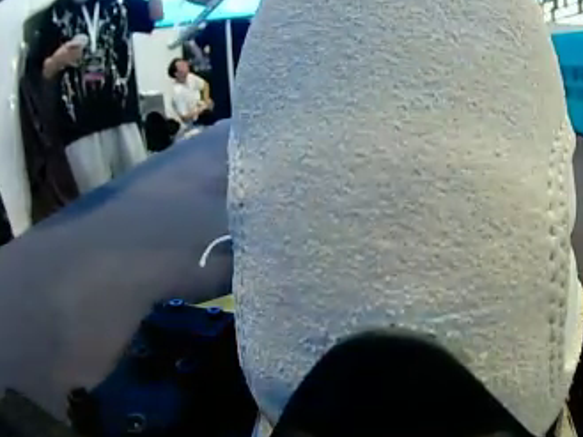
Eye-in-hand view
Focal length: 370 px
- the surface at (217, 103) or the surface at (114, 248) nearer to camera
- The surface at (114, 248)
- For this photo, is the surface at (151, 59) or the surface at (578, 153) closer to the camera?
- The surface at (578, 153)
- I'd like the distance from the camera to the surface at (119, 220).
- 33 centimetres
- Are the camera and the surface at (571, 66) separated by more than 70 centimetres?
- No
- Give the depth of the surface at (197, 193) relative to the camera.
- 37 centimetres
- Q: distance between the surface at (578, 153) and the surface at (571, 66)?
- 15 centimetres
